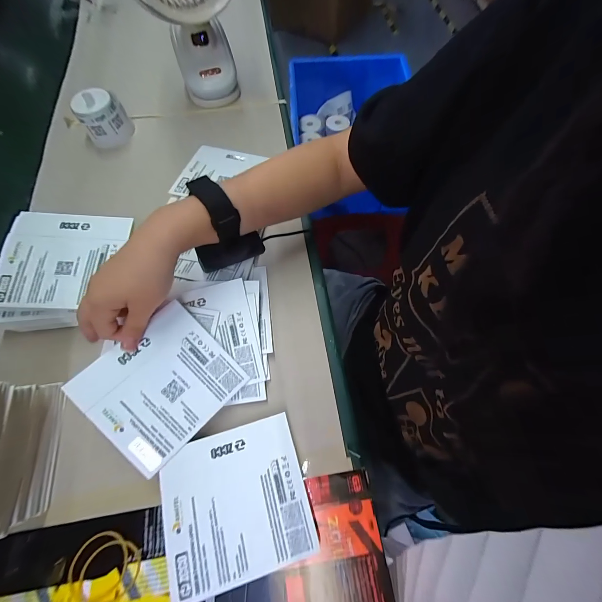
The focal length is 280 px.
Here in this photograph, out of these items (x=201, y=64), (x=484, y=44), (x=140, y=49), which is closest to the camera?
(x=484, y=44)

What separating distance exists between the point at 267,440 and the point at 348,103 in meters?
0.869

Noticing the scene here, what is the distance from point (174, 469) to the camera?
0.813 feet

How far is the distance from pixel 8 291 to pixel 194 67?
400 millimetres

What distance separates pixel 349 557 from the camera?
0.787ft

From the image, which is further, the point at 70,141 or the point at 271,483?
the point at 70,141

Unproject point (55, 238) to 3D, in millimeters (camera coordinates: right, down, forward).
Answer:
(-270, -68, 305)

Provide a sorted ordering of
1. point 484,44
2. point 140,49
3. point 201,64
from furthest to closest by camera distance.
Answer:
1. point 140,49
2. point 201,64
3. point 484,44

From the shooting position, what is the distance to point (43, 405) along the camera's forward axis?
26.2 cm

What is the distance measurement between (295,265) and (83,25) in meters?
0.787

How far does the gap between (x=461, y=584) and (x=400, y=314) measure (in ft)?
0.542

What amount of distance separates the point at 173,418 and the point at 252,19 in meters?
1.132

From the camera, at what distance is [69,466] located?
270mm

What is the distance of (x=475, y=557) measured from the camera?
13.7 centimetres

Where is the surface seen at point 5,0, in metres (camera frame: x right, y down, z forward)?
(-0.824, -0.837, 0.776)

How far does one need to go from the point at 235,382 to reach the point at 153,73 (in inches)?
34.54

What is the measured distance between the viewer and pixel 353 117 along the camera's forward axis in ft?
2.631

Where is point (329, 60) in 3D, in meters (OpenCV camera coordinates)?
(0.075, -0.627, 0.726)

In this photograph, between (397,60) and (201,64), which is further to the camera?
(397,60)

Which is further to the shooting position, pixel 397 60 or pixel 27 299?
pixel 397 60

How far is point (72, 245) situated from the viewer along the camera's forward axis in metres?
0.304

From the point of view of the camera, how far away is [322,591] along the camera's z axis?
232 mm

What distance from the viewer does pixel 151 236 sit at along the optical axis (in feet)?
0.718
